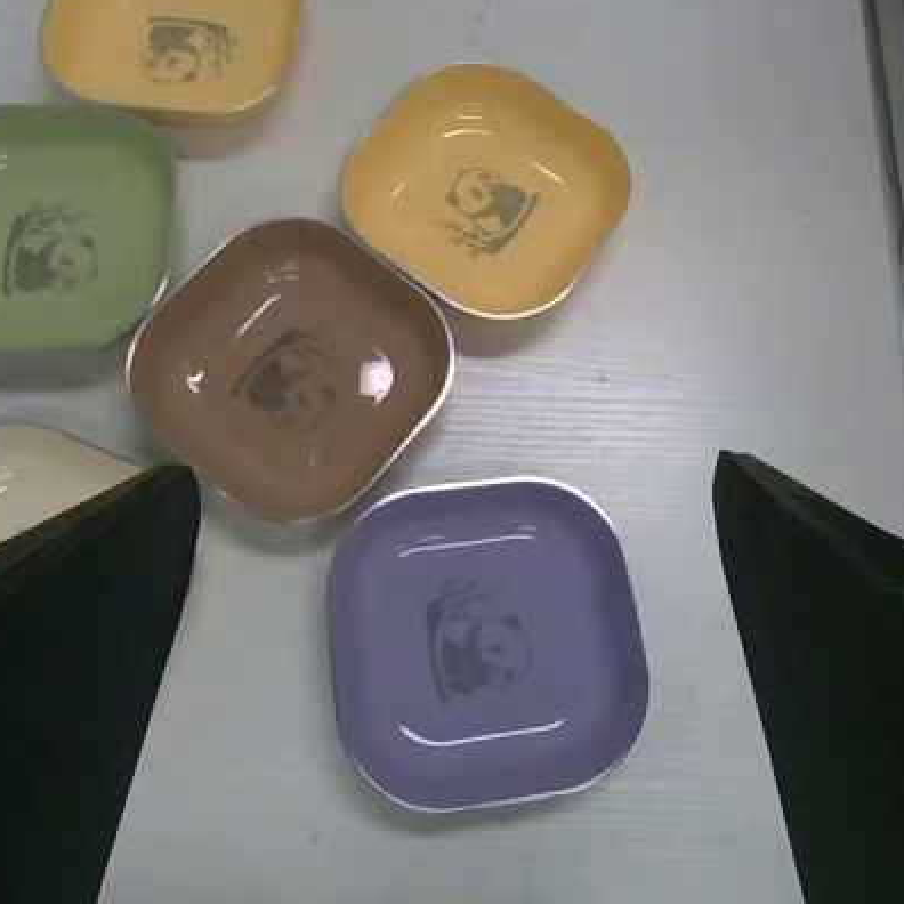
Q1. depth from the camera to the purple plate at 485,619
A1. 44 centimeters

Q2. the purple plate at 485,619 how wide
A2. 14 centimeters

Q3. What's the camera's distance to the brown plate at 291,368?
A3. 48 centimeters

